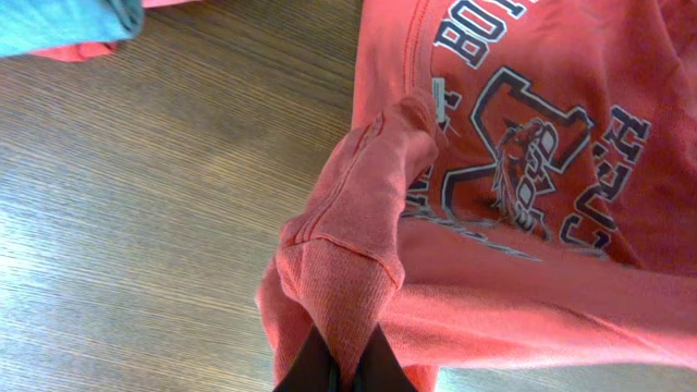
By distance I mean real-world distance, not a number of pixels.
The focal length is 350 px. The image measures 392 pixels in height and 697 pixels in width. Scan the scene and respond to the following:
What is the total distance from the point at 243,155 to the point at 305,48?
84 millimetres

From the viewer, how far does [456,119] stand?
0.255 metres

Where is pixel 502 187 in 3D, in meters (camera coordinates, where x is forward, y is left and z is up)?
(0.262, -0.114, 0.007)

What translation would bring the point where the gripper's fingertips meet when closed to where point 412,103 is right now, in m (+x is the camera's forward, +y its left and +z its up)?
(0.134, -0.042, 0.094)

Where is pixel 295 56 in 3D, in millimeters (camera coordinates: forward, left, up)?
(240, 36, 96)

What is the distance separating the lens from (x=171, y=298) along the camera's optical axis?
257 mm

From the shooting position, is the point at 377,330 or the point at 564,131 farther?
the point at 564,131

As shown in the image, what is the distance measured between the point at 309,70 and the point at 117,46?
4.72 inches

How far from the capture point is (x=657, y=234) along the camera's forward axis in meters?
0.288

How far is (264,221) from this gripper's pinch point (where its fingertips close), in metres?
0.175

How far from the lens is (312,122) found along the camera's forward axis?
0.824 ft

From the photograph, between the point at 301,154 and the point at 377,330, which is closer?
the point at 377,330

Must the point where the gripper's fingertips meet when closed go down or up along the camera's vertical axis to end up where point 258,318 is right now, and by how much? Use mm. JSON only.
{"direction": "down", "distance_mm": 61}

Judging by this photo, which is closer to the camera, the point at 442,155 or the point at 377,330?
the point at 377,330

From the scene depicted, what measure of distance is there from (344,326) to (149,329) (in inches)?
9.49

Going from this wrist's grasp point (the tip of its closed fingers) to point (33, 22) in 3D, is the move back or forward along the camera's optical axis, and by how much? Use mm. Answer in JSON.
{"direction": "forward", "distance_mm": 38}

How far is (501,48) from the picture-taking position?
0.255 m

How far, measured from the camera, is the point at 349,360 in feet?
0.233

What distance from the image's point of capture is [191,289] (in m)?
0.258

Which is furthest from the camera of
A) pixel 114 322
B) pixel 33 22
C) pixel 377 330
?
pixel 114 322

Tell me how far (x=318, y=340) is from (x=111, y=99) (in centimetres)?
22.8

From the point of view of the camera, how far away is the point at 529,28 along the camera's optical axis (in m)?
0.256

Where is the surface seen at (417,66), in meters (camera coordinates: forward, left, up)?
(0.238, -0.046, 0.088)

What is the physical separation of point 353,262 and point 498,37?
233 millimetres

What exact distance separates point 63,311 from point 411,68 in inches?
11.51

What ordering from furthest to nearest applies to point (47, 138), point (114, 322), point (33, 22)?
point (114, 322), point (47, 138), point (33, 22)

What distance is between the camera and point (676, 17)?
0.898ft
